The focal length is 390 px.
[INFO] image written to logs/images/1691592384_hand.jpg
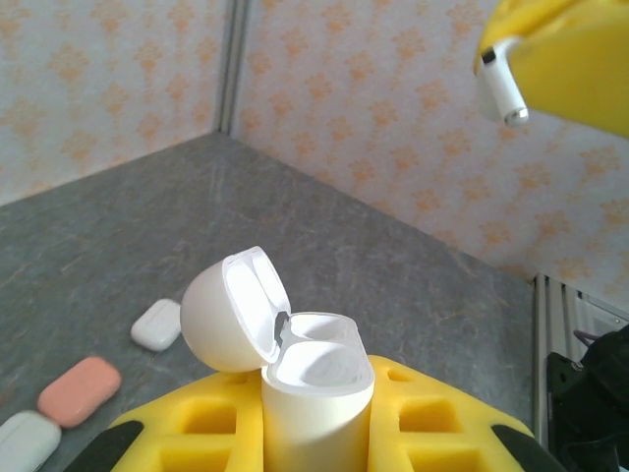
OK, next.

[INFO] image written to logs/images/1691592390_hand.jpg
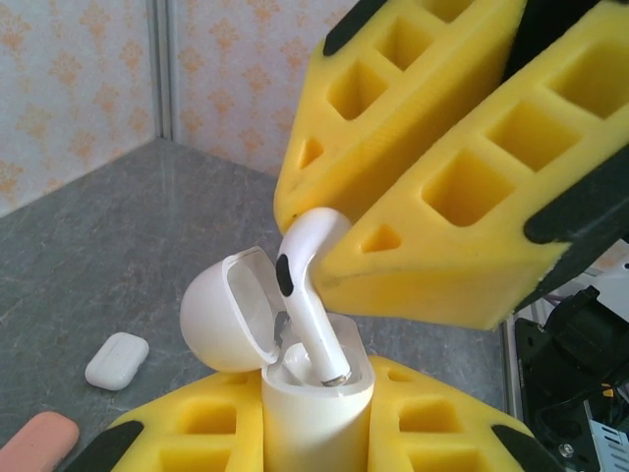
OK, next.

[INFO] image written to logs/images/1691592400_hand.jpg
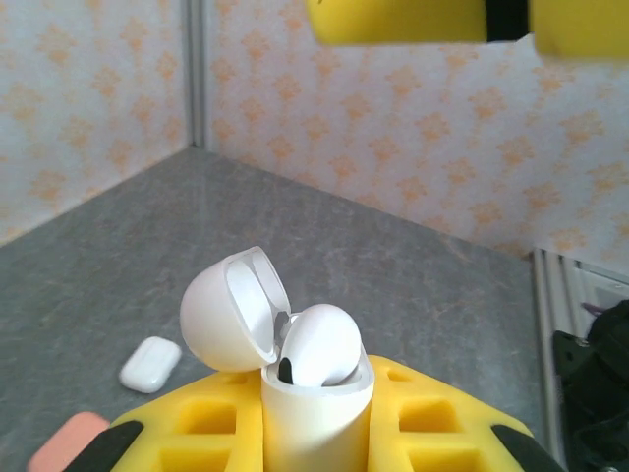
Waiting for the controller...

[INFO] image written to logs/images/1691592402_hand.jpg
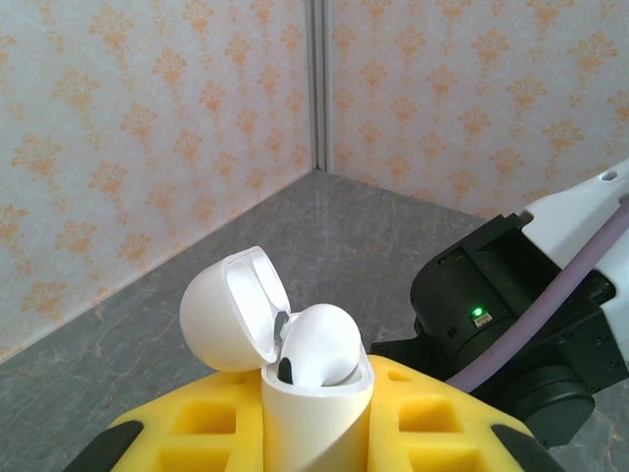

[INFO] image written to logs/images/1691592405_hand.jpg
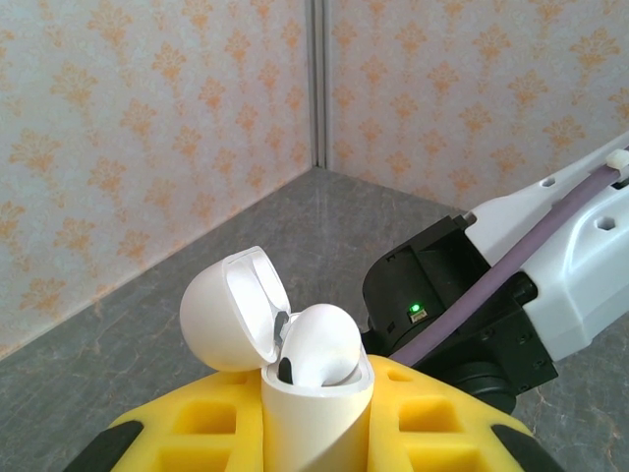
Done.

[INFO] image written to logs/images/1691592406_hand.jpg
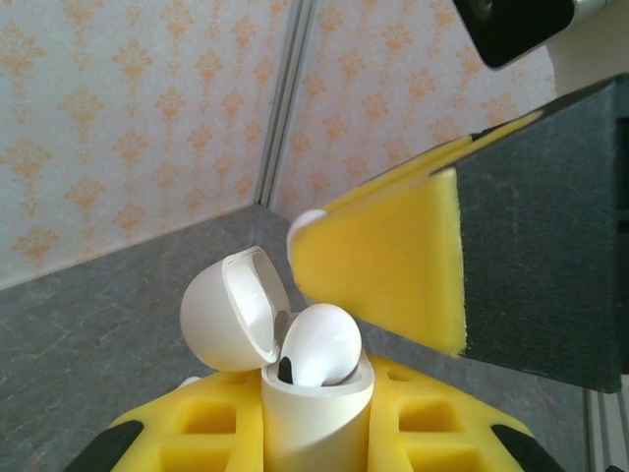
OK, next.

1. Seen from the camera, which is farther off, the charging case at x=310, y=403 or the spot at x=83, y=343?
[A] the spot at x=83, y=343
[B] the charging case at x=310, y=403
A
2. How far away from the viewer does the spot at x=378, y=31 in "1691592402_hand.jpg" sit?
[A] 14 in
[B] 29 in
B
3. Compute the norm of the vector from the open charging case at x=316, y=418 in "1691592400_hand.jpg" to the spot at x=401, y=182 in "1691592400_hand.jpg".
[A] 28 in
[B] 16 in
A
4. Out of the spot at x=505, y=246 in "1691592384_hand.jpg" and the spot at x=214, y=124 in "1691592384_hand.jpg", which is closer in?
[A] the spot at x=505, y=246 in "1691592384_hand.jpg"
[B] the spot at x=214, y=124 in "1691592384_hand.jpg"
A
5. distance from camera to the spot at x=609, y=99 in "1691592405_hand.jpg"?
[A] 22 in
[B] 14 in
A
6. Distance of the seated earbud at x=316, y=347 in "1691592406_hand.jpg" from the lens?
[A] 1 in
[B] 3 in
B
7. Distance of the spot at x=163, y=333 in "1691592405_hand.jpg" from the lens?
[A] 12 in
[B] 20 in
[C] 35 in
B
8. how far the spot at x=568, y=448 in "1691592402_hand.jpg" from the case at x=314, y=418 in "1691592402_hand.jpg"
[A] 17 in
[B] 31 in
A
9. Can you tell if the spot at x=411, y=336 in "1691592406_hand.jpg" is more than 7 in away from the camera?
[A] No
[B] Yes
A
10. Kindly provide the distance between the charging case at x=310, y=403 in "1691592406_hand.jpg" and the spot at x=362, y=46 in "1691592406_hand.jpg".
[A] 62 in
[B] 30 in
B
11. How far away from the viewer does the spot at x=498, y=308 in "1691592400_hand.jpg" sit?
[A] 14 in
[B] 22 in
B
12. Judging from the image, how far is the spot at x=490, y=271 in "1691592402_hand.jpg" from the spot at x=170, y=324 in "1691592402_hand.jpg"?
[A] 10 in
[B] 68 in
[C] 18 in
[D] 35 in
C
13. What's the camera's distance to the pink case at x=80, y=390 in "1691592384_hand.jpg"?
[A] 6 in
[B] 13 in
B
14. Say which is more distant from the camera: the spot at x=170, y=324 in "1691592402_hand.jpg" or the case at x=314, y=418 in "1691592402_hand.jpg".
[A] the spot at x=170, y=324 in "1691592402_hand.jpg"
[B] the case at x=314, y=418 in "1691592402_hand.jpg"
A
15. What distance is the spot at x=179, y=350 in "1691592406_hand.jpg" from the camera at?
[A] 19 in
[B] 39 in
A
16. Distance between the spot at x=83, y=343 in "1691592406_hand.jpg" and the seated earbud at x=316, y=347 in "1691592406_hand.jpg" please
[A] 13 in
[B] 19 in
B
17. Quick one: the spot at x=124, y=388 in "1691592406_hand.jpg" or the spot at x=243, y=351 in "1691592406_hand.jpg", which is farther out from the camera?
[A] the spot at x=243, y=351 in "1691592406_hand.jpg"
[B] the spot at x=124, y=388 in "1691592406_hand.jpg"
B
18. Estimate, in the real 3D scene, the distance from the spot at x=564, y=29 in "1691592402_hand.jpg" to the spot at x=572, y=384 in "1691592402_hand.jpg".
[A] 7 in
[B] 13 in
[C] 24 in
C
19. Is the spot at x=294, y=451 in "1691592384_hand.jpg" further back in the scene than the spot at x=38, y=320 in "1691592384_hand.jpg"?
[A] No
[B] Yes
A
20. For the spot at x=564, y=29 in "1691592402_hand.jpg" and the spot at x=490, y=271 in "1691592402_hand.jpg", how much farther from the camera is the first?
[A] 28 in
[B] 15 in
B
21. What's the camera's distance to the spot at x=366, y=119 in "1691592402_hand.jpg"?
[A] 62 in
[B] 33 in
B
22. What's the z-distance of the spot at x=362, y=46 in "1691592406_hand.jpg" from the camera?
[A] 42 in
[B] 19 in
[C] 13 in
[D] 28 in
D
